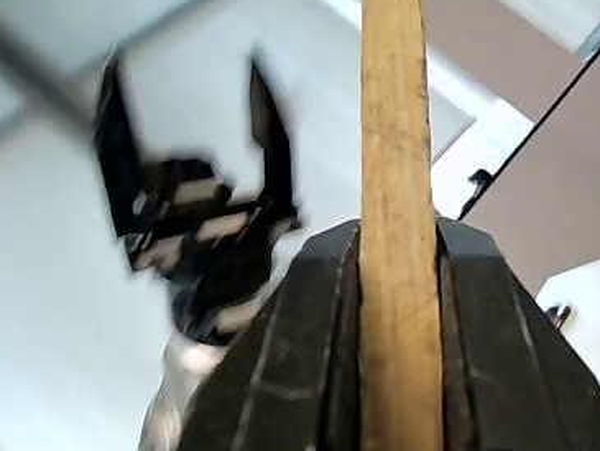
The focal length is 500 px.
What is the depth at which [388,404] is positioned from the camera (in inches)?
2.74

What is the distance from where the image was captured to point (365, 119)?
3.41 inches

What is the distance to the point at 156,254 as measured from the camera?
0.308m

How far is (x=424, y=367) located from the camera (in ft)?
0.228

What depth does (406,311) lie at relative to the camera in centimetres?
7.2

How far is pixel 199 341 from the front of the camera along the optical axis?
33.5 centimetres

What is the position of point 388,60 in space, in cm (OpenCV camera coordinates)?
(1.6, -3.0, 8.9)

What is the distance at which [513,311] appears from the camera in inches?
2.49

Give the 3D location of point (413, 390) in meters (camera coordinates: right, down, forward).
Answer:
(0.016, 0.023, 0.069)

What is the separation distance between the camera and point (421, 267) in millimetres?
74

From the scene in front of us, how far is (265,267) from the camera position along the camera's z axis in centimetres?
33.5
